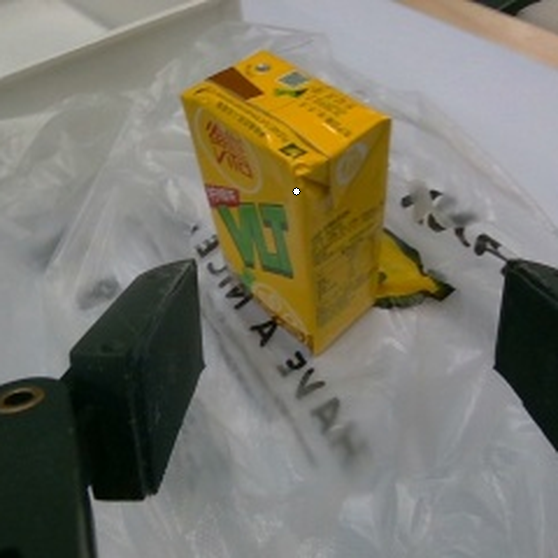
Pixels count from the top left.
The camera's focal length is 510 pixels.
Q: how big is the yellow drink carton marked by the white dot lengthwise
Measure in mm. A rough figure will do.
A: 117
